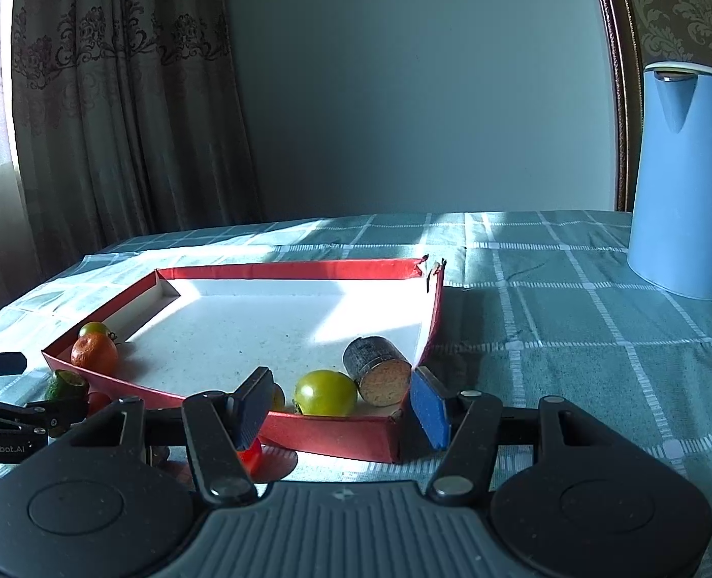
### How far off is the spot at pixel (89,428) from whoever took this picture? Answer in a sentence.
I'd estimate 0.067 m.

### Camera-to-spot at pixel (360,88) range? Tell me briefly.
About 1.050 m.

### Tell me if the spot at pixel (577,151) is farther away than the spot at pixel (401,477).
yes

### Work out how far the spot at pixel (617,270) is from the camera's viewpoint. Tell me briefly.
Close to 0.339 m.

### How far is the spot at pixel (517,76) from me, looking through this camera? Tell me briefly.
Depth: 0.826 m.

